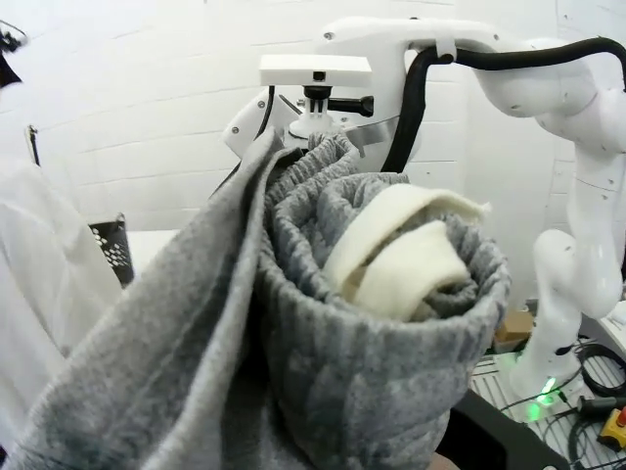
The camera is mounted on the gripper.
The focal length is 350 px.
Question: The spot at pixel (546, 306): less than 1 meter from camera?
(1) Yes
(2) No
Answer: (1)

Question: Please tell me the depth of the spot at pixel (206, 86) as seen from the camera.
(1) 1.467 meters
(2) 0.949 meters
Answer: (1)

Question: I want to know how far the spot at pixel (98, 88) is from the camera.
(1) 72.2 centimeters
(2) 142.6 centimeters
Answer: (2)

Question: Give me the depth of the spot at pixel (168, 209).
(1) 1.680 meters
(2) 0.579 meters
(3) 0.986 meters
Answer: (1)

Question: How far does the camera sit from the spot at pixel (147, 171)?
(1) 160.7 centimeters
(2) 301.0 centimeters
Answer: (1)

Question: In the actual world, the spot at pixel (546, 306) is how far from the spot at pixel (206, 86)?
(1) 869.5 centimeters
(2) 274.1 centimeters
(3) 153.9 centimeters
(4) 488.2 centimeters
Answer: (3)

